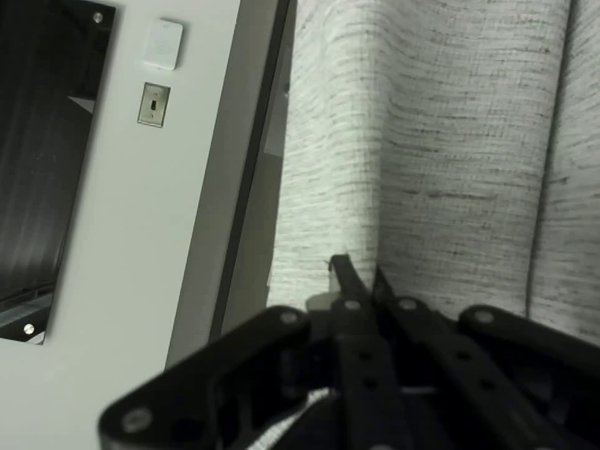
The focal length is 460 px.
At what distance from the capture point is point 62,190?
3.992 ft

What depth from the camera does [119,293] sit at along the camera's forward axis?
1246 mm

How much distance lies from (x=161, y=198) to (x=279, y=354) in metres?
1.214

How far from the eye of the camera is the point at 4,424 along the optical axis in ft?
3.933

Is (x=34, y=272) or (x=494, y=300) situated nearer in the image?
(x=494, y=300)

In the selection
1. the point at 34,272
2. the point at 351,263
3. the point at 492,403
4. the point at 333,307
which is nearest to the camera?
the point at 492,403

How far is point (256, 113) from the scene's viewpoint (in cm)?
130.8

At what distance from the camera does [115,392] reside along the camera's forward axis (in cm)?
124.9

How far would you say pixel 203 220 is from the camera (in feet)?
4.225

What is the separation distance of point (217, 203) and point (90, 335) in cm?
50.9

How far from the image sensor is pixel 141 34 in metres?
1.242

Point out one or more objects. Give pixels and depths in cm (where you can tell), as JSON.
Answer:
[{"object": "curtain", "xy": [457, 155]}, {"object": "black screen", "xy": [8, 169], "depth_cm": 118.6}, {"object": "light switch", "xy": [154, 104], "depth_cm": 125.1}]

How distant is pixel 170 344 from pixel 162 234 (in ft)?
1.025

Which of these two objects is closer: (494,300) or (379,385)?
(379,385)

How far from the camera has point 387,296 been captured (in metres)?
0.137

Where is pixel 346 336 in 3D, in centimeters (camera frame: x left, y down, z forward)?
(-1.1, 2.6, 10.9)

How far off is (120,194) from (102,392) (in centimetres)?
55.8

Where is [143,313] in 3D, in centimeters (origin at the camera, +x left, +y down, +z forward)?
(44.0, 24.9, 125.9)
